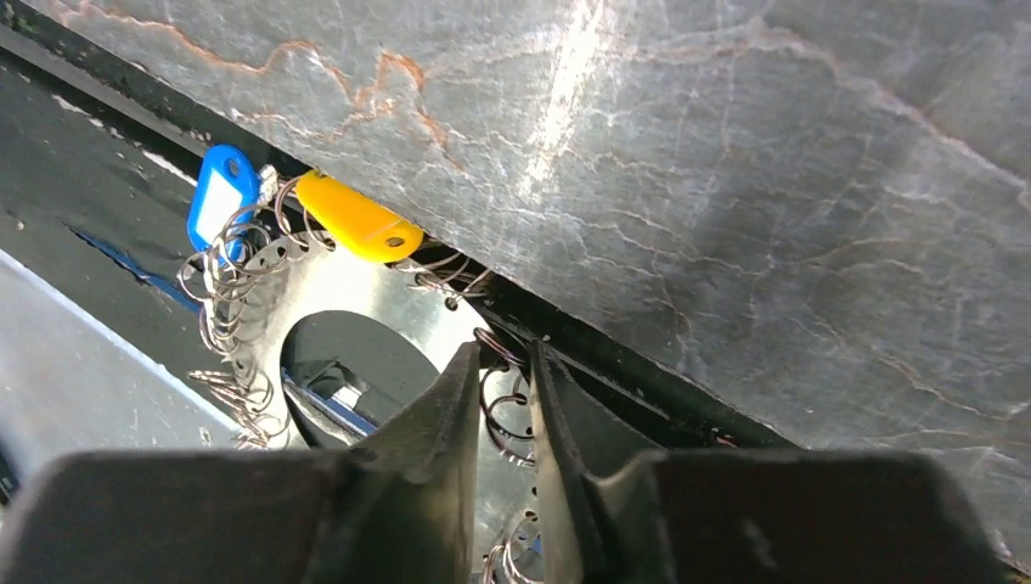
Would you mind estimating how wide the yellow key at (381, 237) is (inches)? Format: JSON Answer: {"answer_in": 0.6}
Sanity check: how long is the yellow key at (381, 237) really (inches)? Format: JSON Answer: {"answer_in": 1.6}
